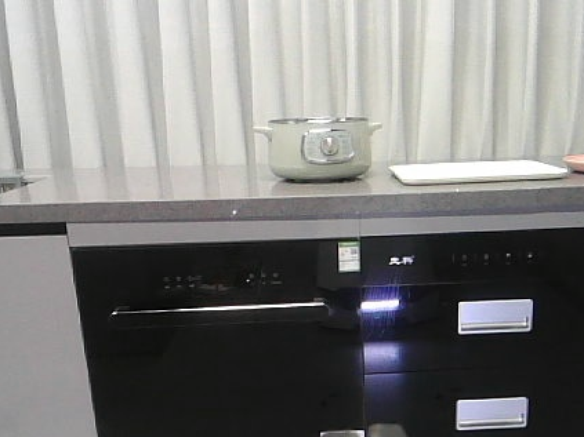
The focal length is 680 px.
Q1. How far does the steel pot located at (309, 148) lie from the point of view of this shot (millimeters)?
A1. 1503

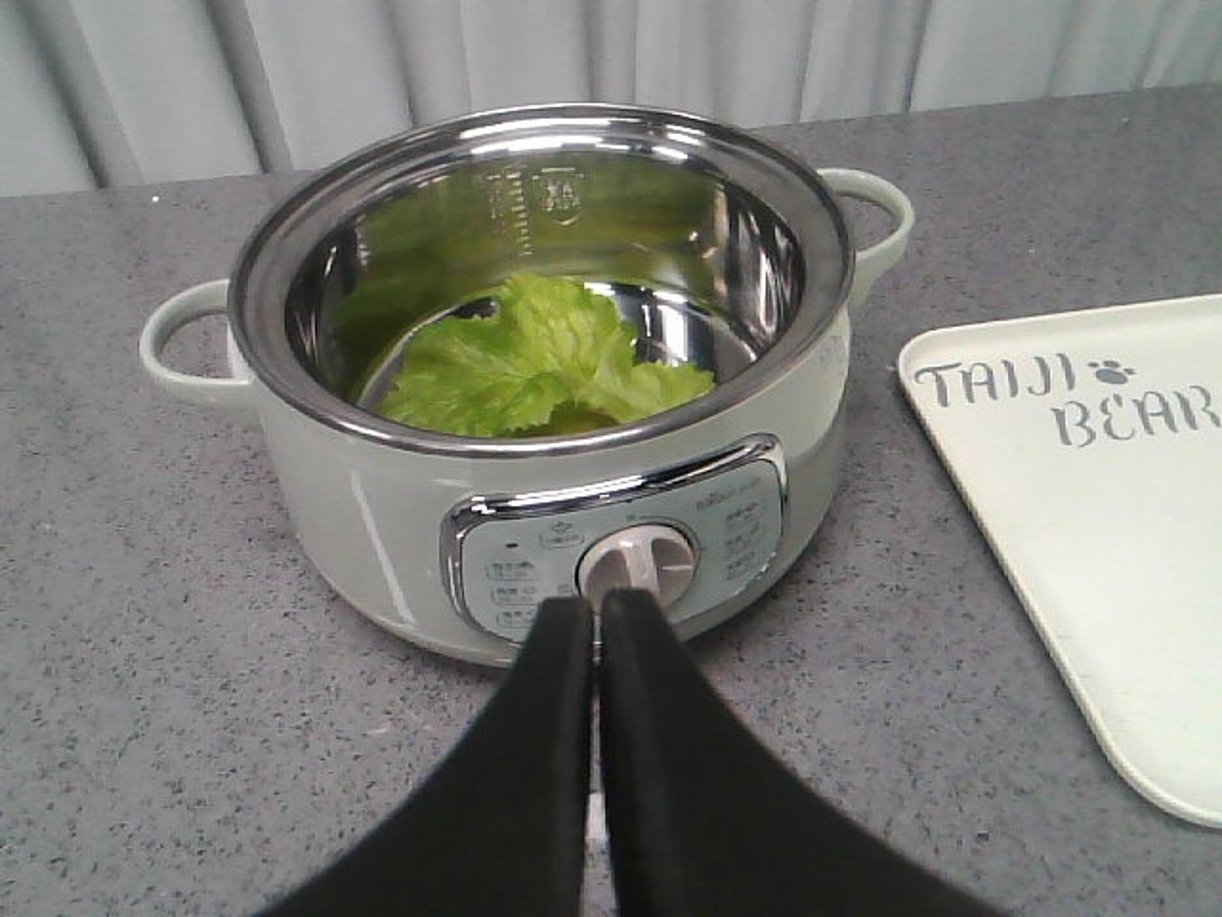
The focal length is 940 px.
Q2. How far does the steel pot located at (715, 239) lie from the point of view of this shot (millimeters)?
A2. 436

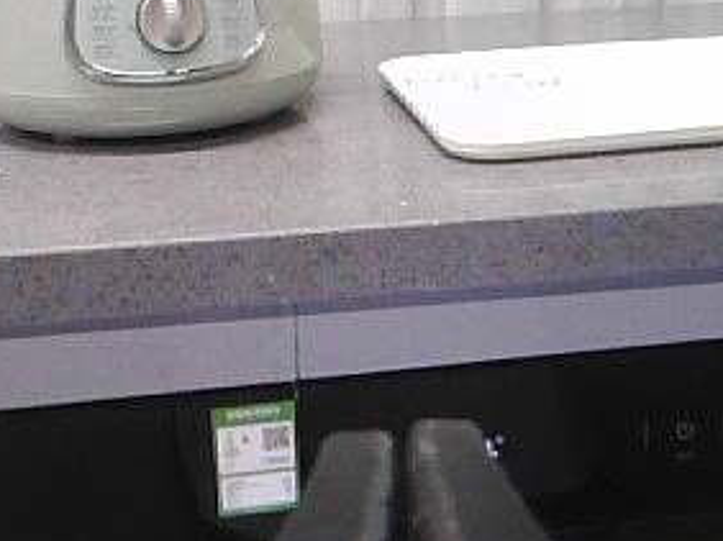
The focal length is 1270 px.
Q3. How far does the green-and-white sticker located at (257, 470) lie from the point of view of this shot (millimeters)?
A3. 694

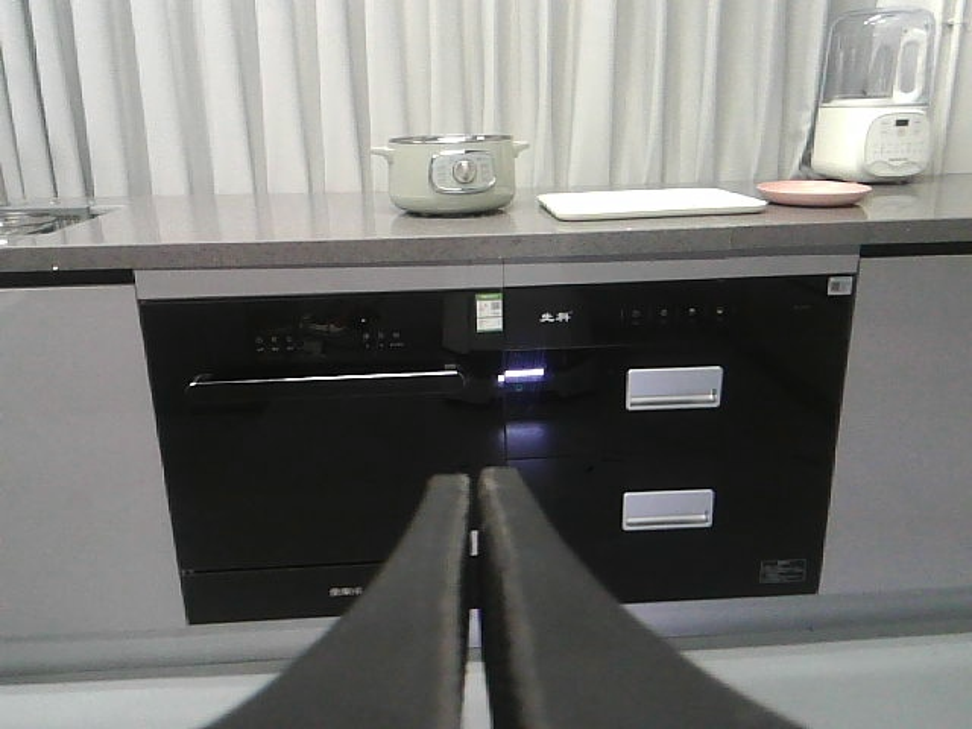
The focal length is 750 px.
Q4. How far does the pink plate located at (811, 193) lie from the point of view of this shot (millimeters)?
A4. 1338

